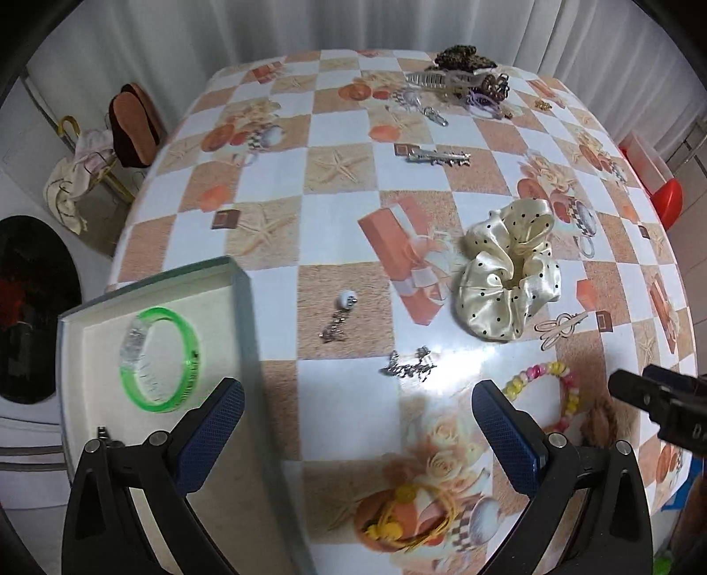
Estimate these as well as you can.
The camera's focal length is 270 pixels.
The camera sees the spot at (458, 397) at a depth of 0.16 meters.
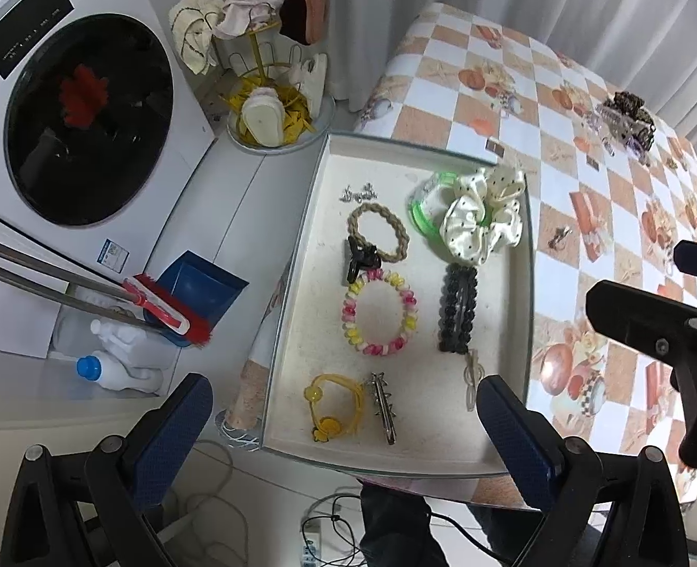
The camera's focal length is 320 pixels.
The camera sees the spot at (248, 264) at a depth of 0.88 meters.
